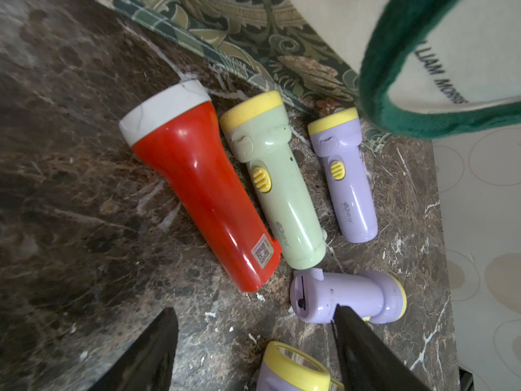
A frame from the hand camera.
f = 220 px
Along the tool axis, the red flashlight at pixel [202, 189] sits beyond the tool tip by forty-four millimetres.
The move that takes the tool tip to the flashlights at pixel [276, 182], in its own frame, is fifteen millimetres right, twenty-eight millimetres up and seventy-four millimetres forward.
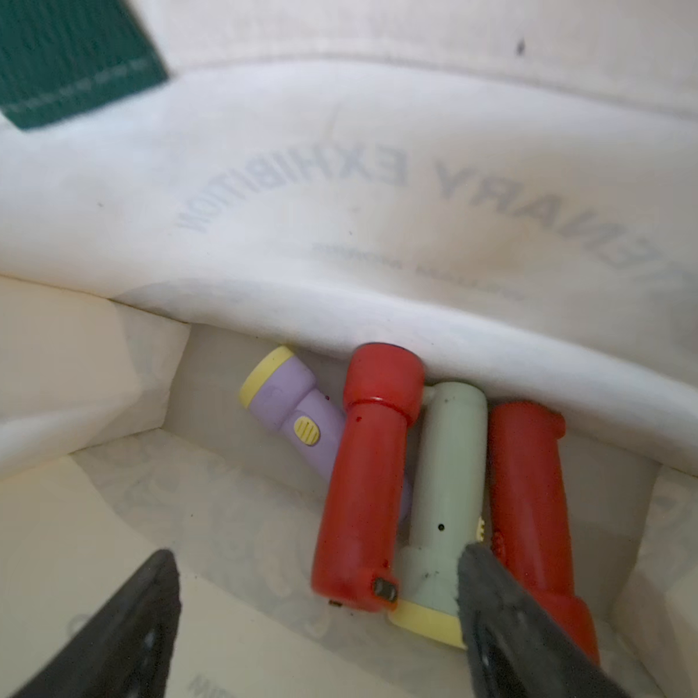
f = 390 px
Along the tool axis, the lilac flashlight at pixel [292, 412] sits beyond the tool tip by one hundred thirty millimetres.
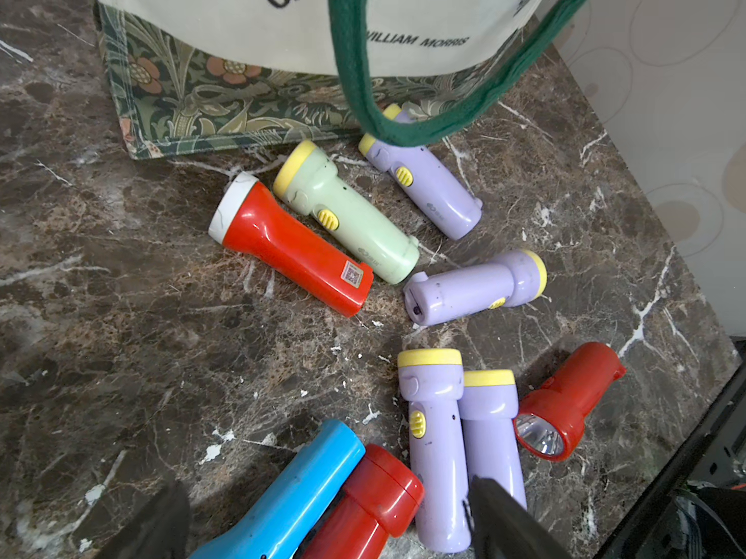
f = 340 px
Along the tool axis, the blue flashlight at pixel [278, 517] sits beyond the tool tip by fifty-five millimetres.
